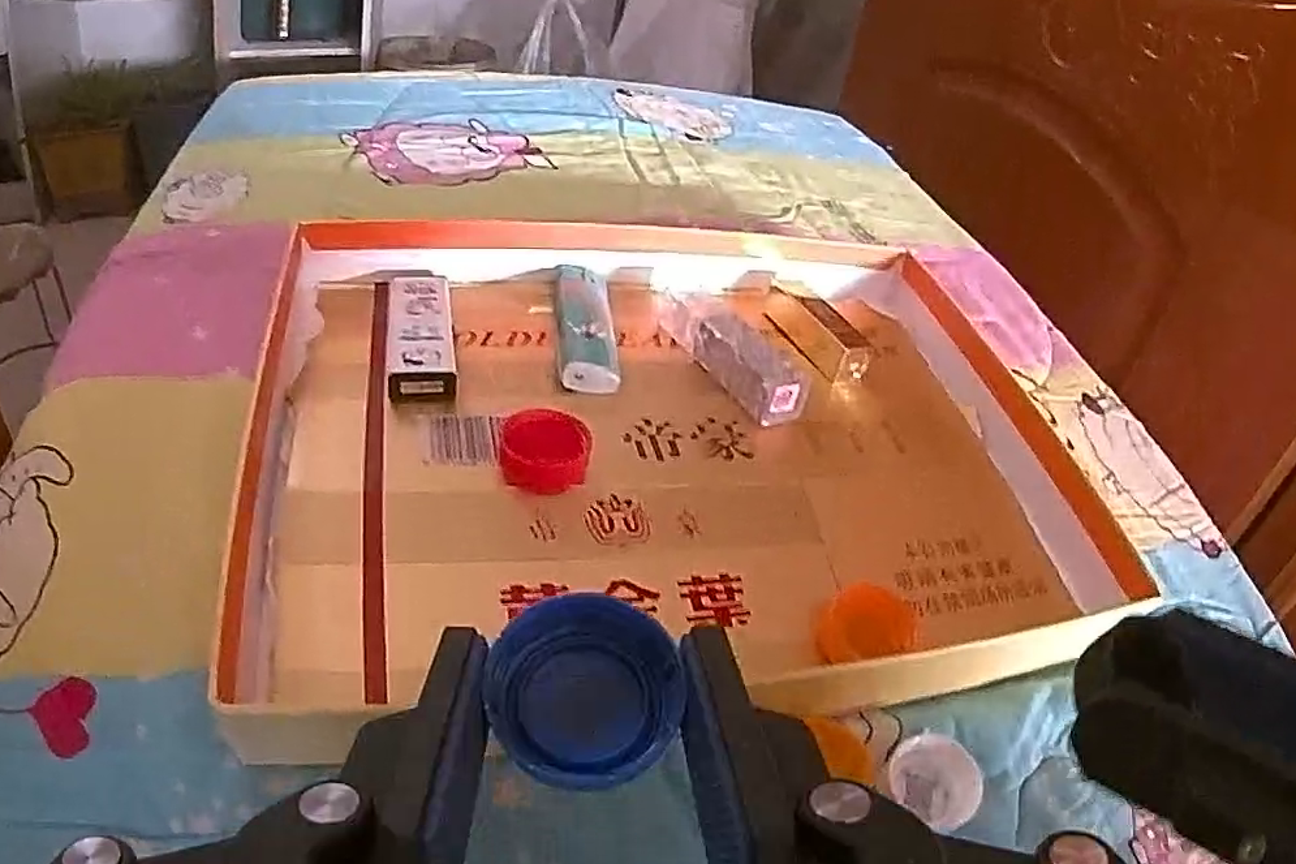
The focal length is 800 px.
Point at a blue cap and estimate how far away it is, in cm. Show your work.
Pixel: (582, 691)
Edges: (583, 593), (583, 789)
Size in the image = 789 - 593 = 196 px
Physical size ≈ 3.1 cm
Distance from the camera = focal length · physical size / size in the image = 800 · 3.1 / 196 = 12.7 cm
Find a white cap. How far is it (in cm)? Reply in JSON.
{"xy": [935, 781], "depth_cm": 19.7}
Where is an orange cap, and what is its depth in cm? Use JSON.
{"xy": [865, 620], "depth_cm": 23.3}
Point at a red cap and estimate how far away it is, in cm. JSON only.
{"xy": [543, 448], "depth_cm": 26.9}
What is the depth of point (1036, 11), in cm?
67.3
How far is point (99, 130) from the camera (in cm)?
146.2
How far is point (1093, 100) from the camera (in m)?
0.622
